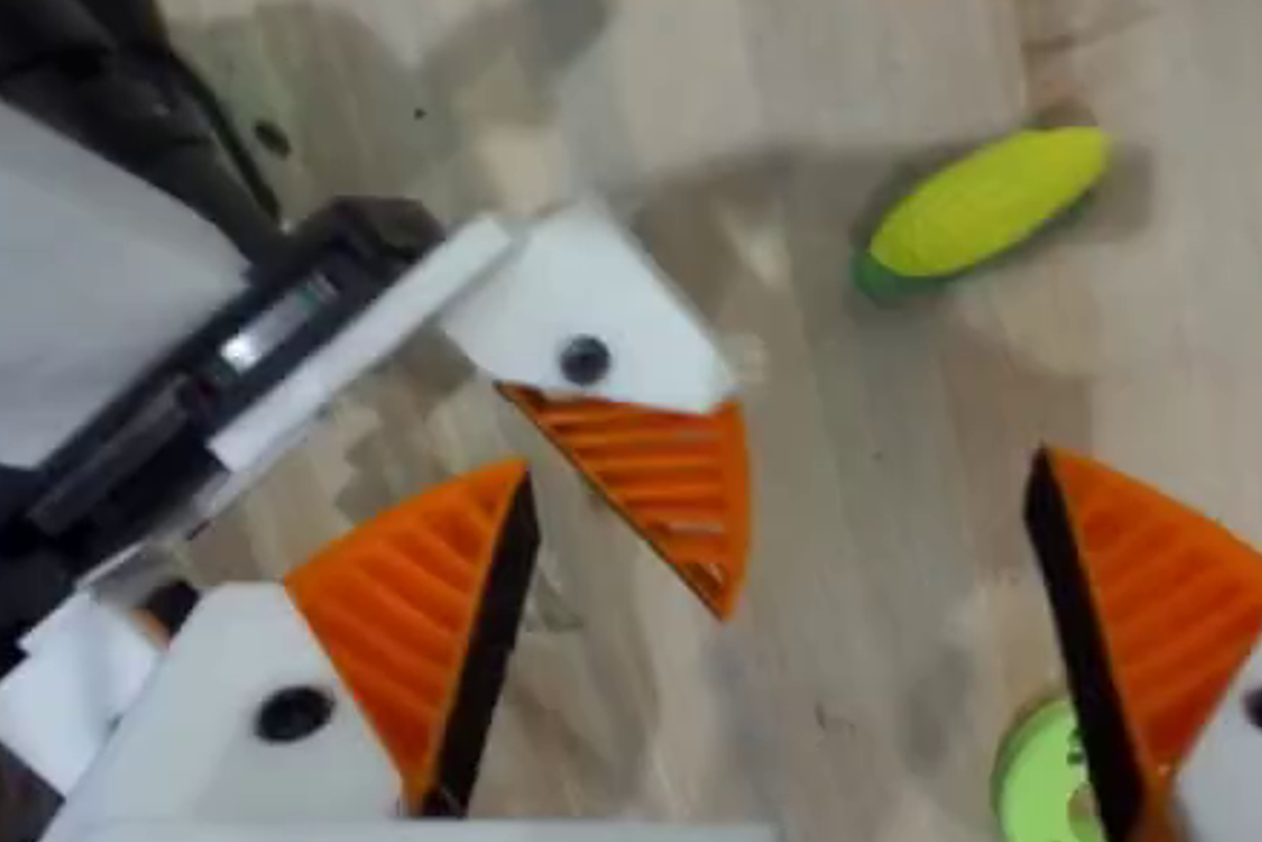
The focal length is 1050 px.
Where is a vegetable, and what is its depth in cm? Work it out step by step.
Location: (981, 205)
Edges: (852, 275), (1108, 137)
Apparent size = √((1108 − 852)² + (275 − 137)²) = 291 px
True size ≈ 9.5 cm
Depth = focal length × true size / apparent size = 1050 × 9.5 / 291 = 34.3 cm
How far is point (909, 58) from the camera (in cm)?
36.2
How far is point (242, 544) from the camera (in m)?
0.417
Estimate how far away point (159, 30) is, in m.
0.368
